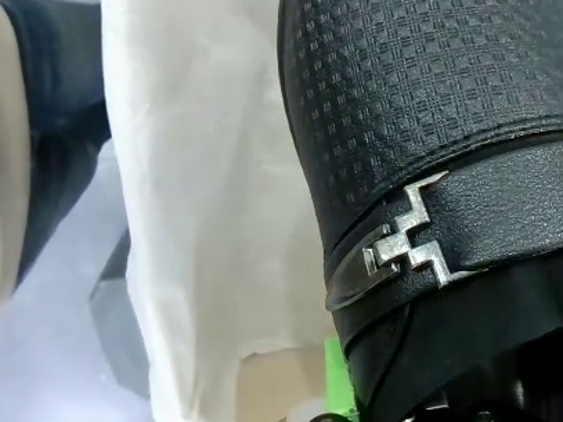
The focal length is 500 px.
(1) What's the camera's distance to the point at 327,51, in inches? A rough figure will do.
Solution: About 4 inches
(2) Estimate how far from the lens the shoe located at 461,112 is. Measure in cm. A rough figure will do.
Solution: About 9 centimeters
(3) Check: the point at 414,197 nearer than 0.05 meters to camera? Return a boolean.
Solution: False
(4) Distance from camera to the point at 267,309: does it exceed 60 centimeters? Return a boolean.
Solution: False
